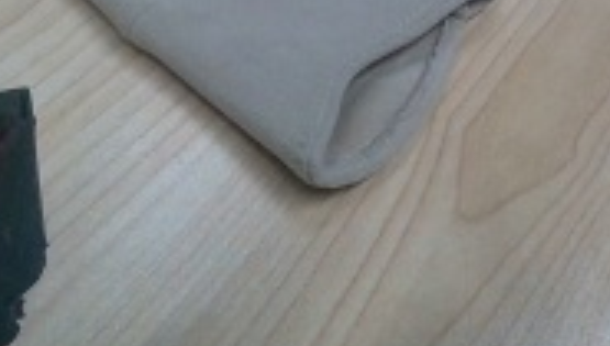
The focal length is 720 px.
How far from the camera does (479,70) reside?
17.4 centimetres

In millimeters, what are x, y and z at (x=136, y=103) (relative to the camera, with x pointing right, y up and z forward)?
(-36, 15, 153)

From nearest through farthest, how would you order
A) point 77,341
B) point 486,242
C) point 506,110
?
1. point 77,341
2. point 486,242
3. point 506,110

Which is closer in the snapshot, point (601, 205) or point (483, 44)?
point (601, 205)

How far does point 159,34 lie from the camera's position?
0.544ft

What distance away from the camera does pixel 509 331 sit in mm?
133

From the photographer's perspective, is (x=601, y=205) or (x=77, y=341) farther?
(x=601, y=205)

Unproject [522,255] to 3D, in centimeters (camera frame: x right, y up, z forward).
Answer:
(4.2, -1.6, 14.3)

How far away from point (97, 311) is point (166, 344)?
0.044 feet

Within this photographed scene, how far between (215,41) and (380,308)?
2.93 inches

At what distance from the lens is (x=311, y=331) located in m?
0.13

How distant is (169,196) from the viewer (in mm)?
140

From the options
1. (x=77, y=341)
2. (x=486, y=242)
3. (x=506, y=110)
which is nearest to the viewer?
(x=77, y=341)

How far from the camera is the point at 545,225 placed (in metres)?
0.15

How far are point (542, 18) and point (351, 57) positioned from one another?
0.06m

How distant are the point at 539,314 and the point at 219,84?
8.0 centimetres

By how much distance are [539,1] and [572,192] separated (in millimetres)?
64

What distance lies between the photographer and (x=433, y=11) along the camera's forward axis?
18.3 centimetres

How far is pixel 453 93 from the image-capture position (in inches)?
6.59

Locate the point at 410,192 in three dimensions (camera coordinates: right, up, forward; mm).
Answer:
(21, -4, 148)

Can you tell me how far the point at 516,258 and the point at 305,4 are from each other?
81mm

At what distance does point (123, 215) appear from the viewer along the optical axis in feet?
0.45

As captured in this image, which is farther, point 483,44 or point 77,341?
point 483,44
